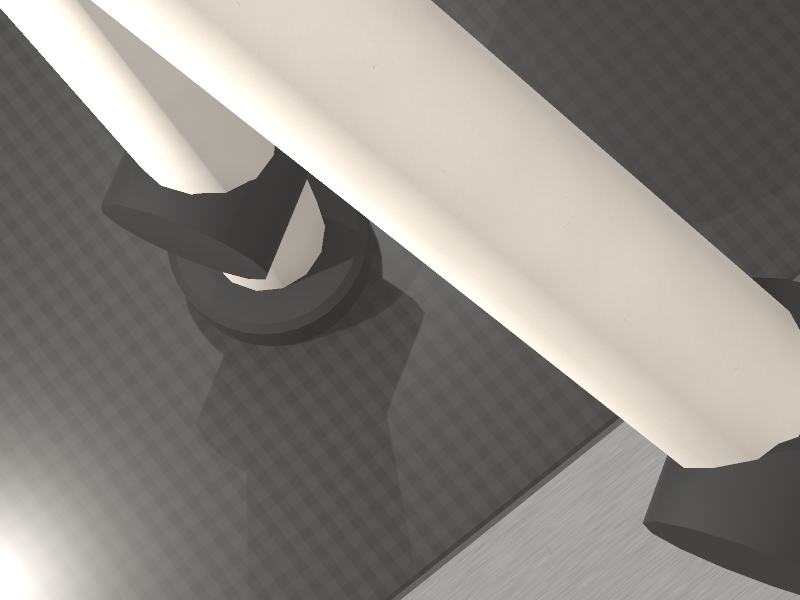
From the viewpoint of this photo, the surface at (103, 467) is 88.7 cm away.
Of the surface at (231, 290) and the surface at (653, 377), the one nearer the lens is the surface at (653, 377).
The surface at (276, 316) lies at roughly 86.1 cm from the camera.
The photo places the surface at (662, 362) at a depth of 51.0 cm.
